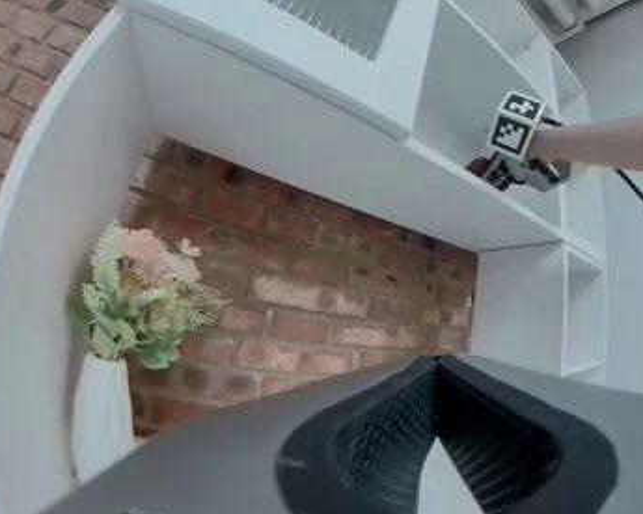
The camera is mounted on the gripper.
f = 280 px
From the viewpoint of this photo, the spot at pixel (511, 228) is 16.2 inches away.
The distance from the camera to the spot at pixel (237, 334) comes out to 20.0 inches.
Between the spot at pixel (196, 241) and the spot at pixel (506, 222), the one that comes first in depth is the spot at pixel (506, 222).
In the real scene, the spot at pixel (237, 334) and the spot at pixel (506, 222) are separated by 19.5 inches, point to point.
